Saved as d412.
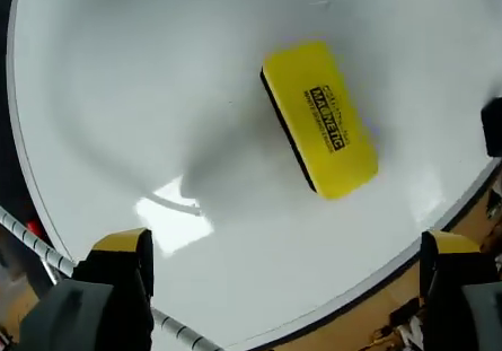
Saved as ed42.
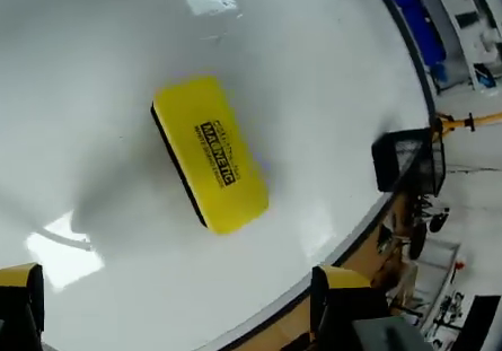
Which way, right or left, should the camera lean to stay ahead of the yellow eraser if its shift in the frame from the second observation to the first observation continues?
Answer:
right
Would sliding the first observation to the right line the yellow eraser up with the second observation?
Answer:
no
